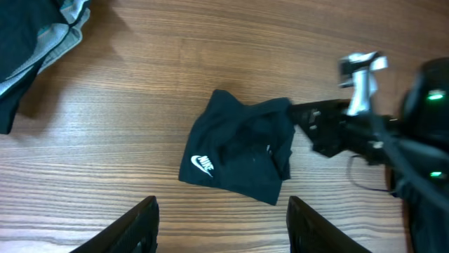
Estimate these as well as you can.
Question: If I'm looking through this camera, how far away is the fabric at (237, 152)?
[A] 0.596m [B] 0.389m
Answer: [B] 0.389m

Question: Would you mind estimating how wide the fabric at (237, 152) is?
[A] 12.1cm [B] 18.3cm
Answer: [B] 18.3cm

